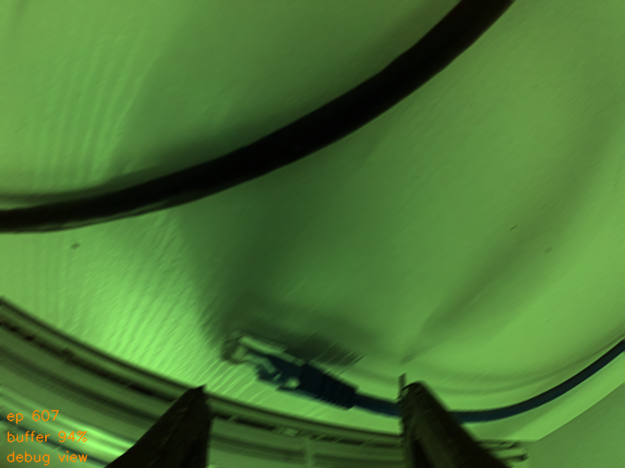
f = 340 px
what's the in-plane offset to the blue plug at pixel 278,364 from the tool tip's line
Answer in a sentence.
The move is 0.7 centimeters to the left and 1.6 centimeters up.
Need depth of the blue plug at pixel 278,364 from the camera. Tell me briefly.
Estimated at 8.9 centimeters.
